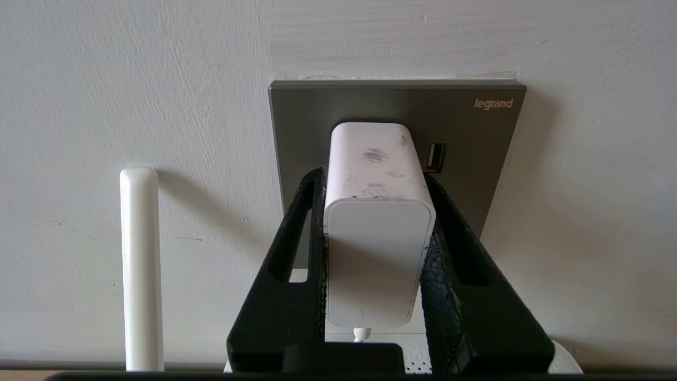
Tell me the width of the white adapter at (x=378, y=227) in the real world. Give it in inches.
1.2 inches.

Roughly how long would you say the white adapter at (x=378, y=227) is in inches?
2.9 inches.

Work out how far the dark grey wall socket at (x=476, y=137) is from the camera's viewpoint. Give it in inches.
4.9 inches.

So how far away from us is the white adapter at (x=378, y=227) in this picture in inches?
3.8 inches.

